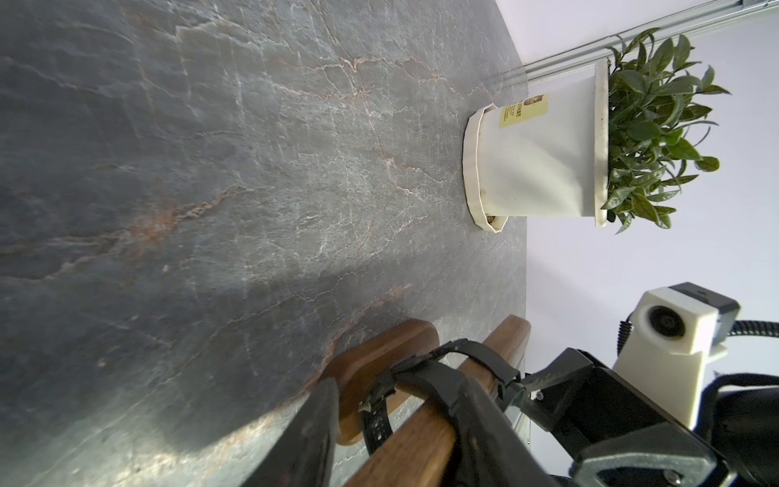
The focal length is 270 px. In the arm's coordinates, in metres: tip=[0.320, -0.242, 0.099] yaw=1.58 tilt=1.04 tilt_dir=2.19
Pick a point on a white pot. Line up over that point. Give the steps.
White pot: pixel (536, 143)
Where the gripper would land: (265, 349)
Offset right in the picture: about 0.242 m
Offset up in the picture: about 0.156 m
Picture right, in the arm's axes = (cos(yaw), sin(yaw)) = (cos(1.58), sin(1.58)) = (-0.009, 1.000)
Picture up, in the arm's axes = (-sin(yaw), cos(yaw)) = (-1.000, -0.009)
Move = offset right * picture right + offset up * picture up = 0.242 * (-0.009, 1.000) + 0.156 * (-1.000, -0.009) = (-0.158, 0.241) m
New position = tip + move = (0.320, -0.242) + (-0.158, 0.241) = (0.162, -0.001) m
Length of the move = sqrt((-0.158)^2 + 0.241^2) = 0.288 m
Lined up to begin with (within 0.02 m)? 0.288 >= 0.02, so no
